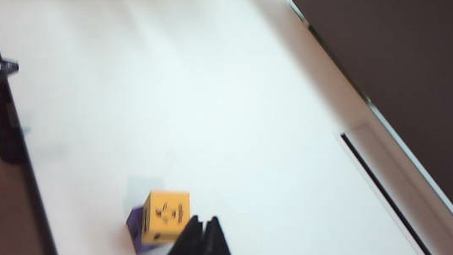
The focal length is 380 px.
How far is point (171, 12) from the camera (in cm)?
85.6
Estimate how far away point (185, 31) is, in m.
0.832
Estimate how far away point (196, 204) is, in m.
0.593
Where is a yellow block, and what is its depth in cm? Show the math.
Location: (166, 209)
Endpoints: (164, 242), (167, 191)
Size in the image = √((167 - 164)² + (242 - 191)²) = 51 px
True size ≈ 6.0 cm
Distance from the camera = focal length × true size / size in the image = 380 × 6.0 / 51 = 44.7 cm
